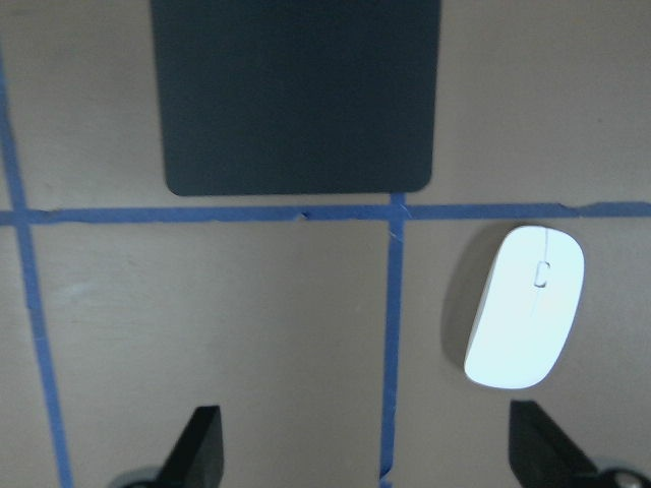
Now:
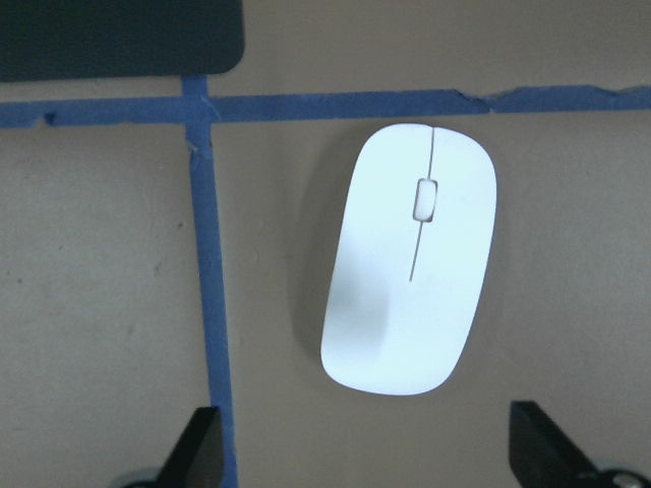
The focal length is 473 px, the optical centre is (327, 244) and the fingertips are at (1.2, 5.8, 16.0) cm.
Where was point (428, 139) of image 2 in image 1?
[544, 236]
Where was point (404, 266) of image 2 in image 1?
[526, 313]
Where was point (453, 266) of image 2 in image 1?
[555, 313]
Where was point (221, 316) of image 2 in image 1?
[396, 337]
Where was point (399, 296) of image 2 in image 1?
[521, 329]
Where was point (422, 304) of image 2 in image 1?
[535, 335]
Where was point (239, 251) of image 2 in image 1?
[412, 297]
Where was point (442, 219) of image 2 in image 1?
[551, 285]
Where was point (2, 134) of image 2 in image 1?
[275, 224]
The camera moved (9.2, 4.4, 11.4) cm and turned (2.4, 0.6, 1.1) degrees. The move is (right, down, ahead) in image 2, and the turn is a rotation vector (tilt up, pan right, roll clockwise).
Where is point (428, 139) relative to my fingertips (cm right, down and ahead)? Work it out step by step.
In image 1: (544, 236)
Lens distortion: small
Without the rotation = (544, 236) rotated by (-2.4, -0.6, -1.1) degrees = (538, 252)
Parallax in y = 252 - 139 = 113 px
Pixels from centre = 252 - 244 = 8 px
Depth = (focal length · move down - pixels from centre · move ahead) / parallax = (473 · 4.4 - 8 · 11.4) / 113 = (2081.2 - 91.2) / 113 = 1990 / 113 = 17.6 cm
Right of the camera = (x - centre x) · depth / focal length = (428 - 327) · 17.6 / 473 = 3.8 cm
Down from the camera = (y - centre y) · depth / focal length = (139 - 244) · 17.6 / 473 = -3.9 cm
Offset = (right, down, depth) - fingertips = (3.8, -3.9, 17.6) - (1.2, 5.8, 16.0) = (2.6, -9.7, 1.6) cm
Between the fingers? no
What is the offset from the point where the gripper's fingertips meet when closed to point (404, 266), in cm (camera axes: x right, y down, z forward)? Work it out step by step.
In image 1: (526, 313)
Lens distortion: small
Without the rotation = (526, 313) rotated by (-2.4, -0.6, -1.1) degrees = (523, 329)
Parallax in x = 523 - 404 = 119 px
Pixels from centre = 523 - 327 = 196 px
Depth = (focal length · move right - pixels from centre · move ahead) / parallax = (473 · 9.2 - 196 · 11.4) / 119 = (4351.6 - 2234.4) / 119 = 2117.2 / 119 = 17.8 cm
Right of the camera = (x - centre x) · depth / focal length = (404 - 327) · 17.8 / 473 = 2.9 cm
Down from the camera = (y - centre y) · depth / focal length = (266 - 244) · 17.8 / 473 = 0.8 cm
Offset = (right, down, depth) - fingertips = (2.9, 0.8, 17.8) - (1.2, 5.8, 16.0) = (1.7, -5.0, 1.8) cm
Between the fingers? no
